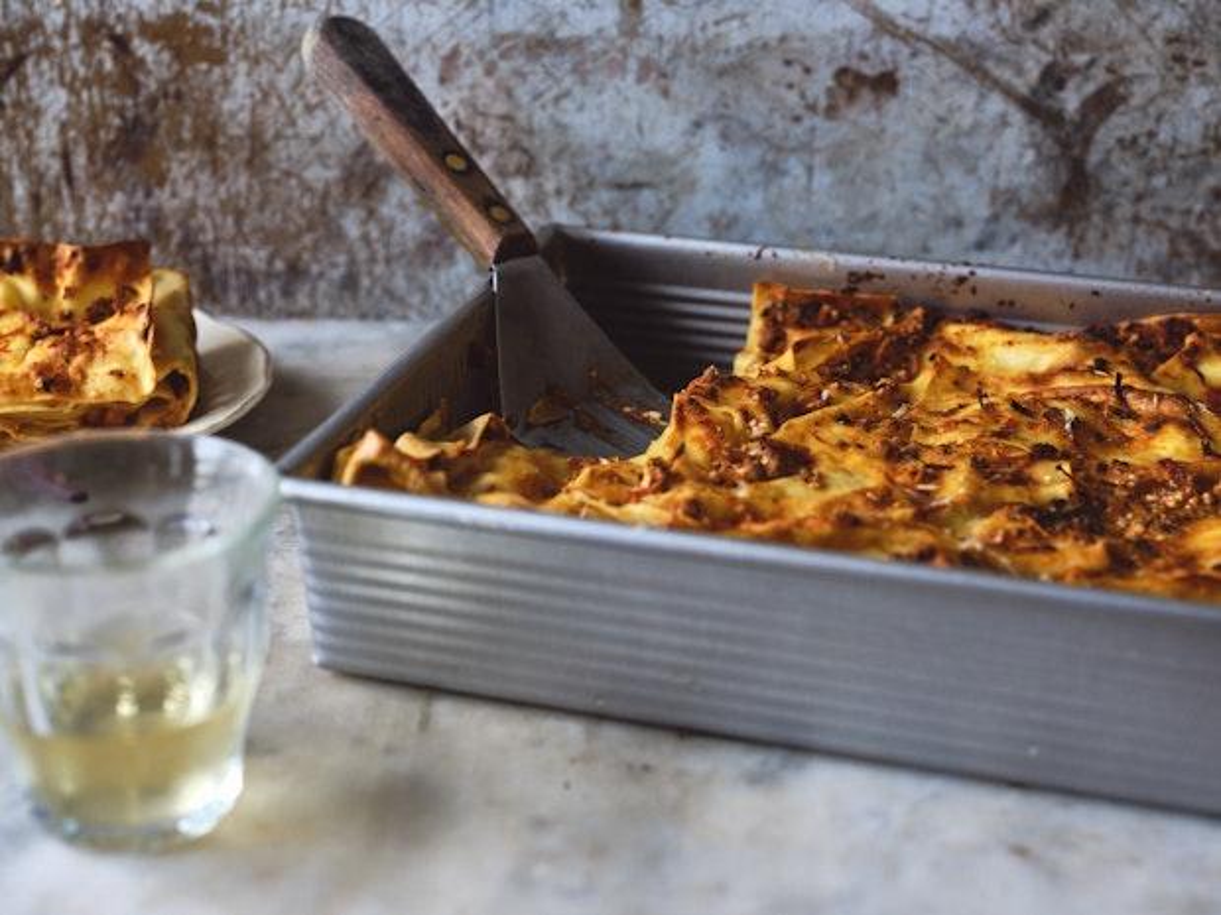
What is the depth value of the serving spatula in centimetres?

95.9 centimeters

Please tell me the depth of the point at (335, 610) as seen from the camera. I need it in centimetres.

82.0 centimeters

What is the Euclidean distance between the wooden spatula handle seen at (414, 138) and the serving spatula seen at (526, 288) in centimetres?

7.1 centimeters

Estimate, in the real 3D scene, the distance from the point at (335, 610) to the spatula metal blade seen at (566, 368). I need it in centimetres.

19.1 centimeters

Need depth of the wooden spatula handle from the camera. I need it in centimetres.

95.7 centimeters

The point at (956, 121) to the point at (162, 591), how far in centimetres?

45.2 centimeters

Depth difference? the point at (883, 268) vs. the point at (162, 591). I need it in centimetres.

26.1 centimeters

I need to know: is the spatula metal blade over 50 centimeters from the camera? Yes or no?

yes

